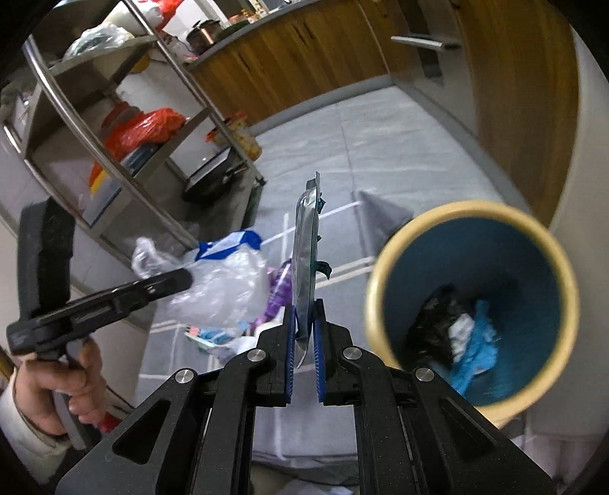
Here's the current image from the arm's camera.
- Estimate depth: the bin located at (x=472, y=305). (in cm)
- around 33.1 centimeters
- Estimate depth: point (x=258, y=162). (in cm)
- around 126.8 centimeters
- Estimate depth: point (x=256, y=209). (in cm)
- around 97.0 centimeters
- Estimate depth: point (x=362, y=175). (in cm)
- around 79.5 centimeters
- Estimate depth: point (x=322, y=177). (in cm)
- around 89.1 centimeters
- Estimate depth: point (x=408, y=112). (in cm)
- around 93.5 centimeters
